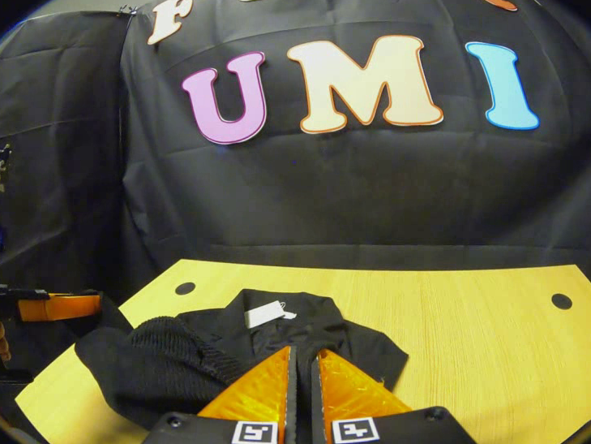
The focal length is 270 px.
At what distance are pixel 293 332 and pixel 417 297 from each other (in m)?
0.239

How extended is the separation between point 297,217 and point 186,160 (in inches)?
17.41

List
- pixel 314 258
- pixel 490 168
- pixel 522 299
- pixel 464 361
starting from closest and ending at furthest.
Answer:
1. pixel 464 361
2. pixel 522 299
3. pixel 490 168
4. pixel 314 258

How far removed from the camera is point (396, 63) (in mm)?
536

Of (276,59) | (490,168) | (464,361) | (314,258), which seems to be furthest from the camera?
(314,258)

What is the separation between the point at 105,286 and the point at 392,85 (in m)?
1.203

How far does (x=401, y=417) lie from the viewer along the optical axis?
0.181 feet

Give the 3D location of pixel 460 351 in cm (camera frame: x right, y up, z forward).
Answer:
(24.1, -20.1, 28.6)

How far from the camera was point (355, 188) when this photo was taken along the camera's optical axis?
0.702 metres

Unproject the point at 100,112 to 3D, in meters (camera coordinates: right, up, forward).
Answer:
(-0.732, 0.513, 0.737)

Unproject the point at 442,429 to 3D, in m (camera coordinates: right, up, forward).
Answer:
(0.043, -0.065, 0.044)

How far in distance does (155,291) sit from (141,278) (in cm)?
48.8

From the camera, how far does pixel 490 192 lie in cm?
57.1

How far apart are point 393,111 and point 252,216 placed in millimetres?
539

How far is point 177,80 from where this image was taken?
731 mm

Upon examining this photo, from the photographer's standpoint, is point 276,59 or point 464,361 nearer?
point 464,361

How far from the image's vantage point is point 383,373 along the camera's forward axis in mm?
285

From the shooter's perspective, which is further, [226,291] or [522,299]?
[226,291]

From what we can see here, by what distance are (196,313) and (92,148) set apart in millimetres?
808

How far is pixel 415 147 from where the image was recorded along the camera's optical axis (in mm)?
607

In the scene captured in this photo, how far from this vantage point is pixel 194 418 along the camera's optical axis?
2.21 inches

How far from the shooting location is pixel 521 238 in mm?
570
